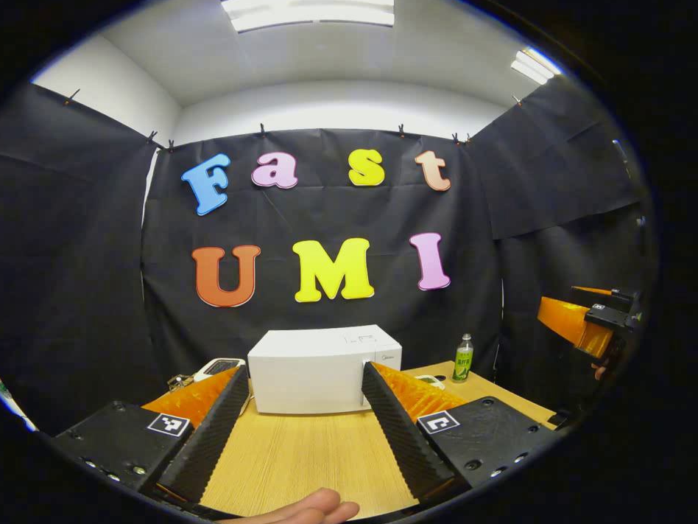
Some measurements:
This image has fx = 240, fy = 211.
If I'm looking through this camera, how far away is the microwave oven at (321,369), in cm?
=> 52.0cm
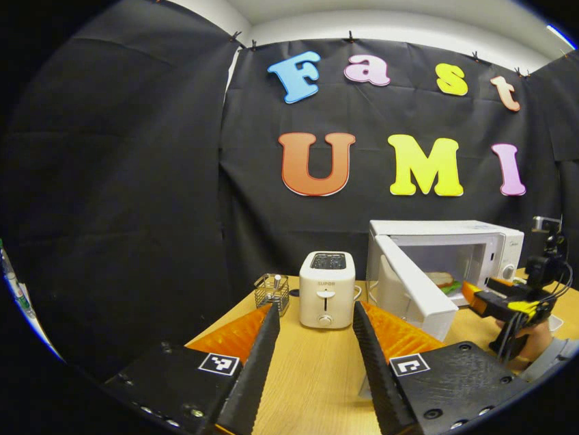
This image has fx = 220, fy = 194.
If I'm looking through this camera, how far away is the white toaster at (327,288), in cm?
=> 40.2cm
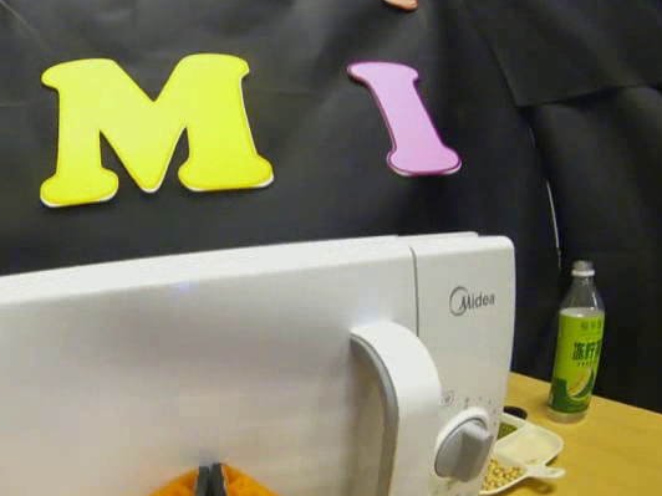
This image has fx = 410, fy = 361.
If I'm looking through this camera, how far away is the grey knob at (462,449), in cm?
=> 17.2cm
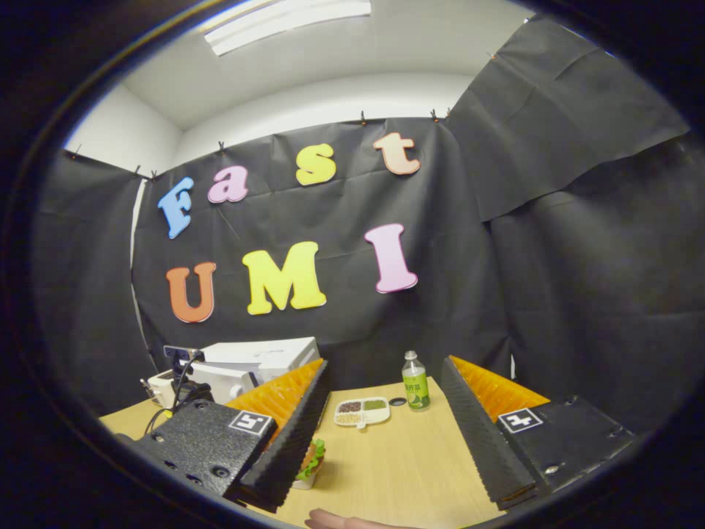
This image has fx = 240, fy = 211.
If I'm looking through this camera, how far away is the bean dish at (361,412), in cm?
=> 54.8cm
